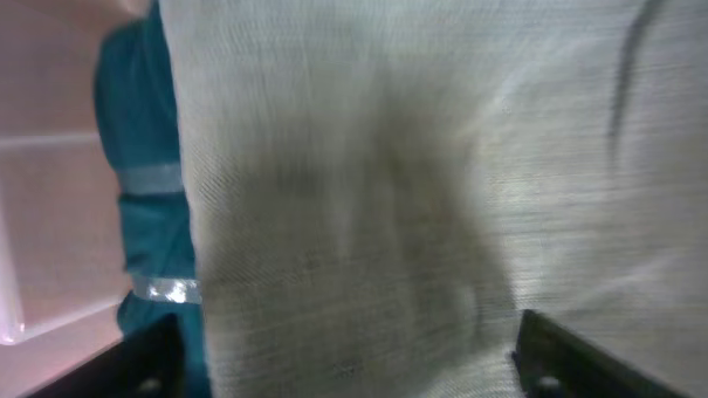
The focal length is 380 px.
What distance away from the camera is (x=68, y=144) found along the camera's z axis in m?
0.193

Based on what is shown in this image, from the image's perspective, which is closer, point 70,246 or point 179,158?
point 179,158

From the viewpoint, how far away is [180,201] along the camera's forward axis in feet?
0.548

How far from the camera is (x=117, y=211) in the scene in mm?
207

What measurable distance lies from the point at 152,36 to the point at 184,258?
0.095 meters

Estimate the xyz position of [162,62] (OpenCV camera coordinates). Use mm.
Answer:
(-72, -52, 142)

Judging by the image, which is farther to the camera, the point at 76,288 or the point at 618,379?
the point at 76,288

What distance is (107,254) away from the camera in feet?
0.666

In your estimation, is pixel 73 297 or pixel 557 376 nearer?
pixel 557 376

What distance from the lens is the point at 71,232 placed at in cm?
19.1

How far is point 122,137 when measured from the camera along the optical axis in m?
0.172

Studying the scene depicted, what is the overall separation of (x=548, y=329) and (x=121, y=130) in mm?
182

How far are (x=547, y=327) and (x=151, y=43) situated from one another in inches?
6.31

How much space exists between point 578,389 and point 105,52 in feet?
0.701

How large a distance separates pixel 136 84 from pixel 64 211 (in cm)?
8.4

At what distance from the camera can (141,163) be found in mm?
170

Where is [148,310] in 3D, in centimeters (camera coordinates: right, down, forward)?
(-10.4, 5.6, 19.0)

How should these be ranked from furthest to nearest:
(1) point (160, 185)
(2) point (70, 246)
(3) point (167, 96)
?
(2) point (70, 246) → (1) point (160, 185) → (3) point (167, 96)

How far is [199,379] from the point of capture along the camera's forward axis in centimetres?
18.4

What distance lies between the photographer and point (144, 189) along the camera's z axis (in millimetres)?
174

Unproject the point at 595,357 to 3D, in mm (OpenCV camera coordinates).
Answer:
(43, 29, 68)

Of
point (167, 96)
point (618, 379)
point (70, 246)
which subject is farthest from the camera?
point (70, 246)

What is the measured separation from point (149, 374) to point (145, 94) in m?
0.116
